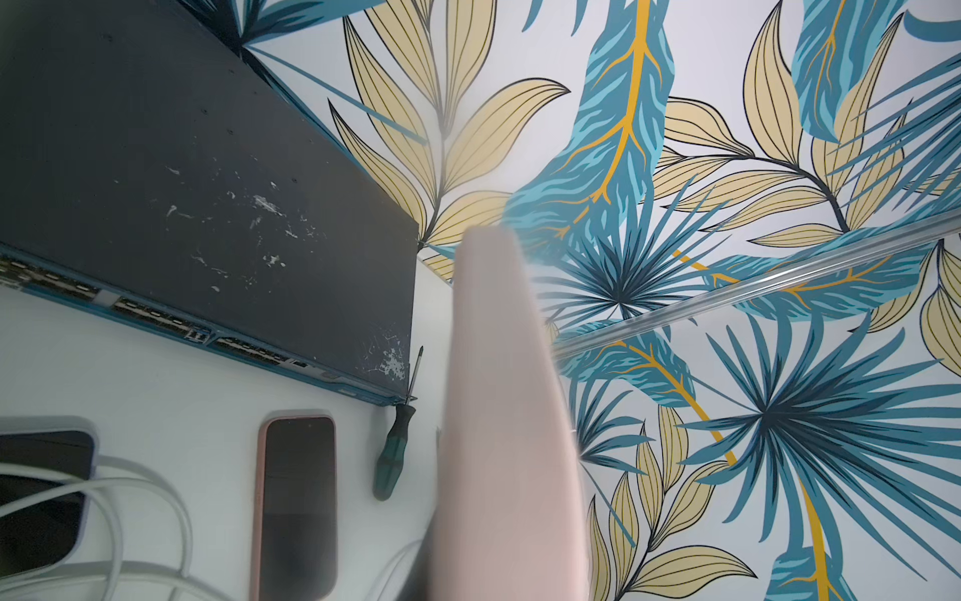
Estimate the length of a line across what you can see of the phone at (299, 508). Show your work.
True span ≈ 7.4 cm
Edges: (255, 508), (336, 508)
Span in the image = 336 - 255 = 81 px
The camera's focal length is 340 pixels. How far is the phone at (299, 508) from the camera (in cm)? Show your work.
Depth = focal length · true span / span in the image = 340 · 7.4 / 81 = 31.1 cm
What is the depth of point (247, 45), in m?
0.38
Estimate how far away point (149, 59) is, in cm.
29.2
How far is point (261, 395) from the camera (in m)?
0.32
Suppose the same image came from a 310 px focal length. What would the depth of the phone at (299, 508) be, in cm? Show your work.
Depth = focal length · true span / span in the image = 310 · 7.4 / 81 = 28.3 cm
